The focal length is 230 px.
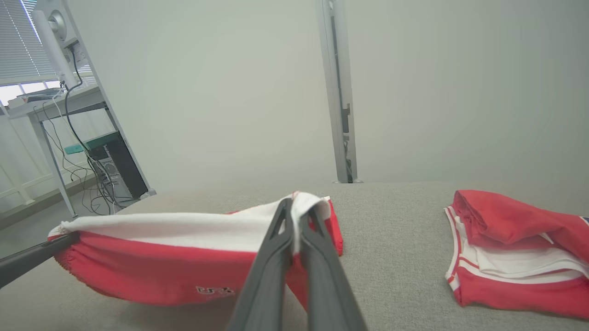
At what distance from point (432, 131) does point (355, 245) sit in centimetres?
49.9

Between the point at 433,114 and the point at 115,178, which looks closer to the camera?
the point at 433,114

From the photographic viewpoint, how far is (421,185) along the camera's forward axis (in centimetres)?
43.2

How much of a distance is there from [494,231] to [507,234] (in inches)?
0.46

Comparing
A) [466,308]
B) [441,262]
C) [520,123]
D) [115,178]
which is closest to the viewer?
[466,308]

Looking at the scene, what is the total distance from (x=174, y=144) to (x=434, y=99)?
93.3cm

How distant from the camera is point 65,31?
1.103 metres

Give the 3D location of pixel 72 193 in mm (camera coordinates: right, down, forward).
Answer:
(-1539, 205, 1516)

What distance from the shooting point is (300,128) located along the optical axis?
762 mm

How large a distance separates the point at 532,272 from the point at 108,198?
1.771 metres

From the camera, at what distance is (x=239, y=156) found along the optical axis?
0.885 metres

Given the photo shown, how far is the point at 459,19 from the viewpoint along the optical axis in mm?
523

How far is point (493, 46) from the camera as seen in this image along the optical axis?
0.518m

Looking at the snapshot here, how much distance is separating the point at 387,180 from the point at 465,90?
12.91 inches

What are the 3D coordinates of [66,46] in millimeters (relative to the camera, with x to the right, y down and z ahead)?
(-1211, -632, 1138)

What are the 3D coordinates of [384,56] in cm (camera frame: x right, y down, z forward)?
(25.1, -29.6, 61.2)

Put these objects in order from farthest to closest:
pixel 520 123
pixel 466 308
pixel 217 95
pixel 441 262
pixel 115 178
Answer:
pixel 115 178 → pixel 217 95 → pixel 520 123 → pixel 441 262 → pixel 466 308

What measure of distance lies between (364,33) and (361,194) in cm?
45.1

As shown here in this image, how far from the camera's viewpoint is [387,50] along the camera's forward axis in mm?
605

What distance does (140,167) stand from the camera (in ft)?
3.305

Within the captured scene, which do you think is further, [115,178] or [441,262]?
[115,178]

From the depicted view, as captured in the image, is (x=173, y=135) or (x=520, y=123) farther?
(x=173, y=135)

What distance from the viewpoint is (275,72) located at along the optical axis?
71.4 cm
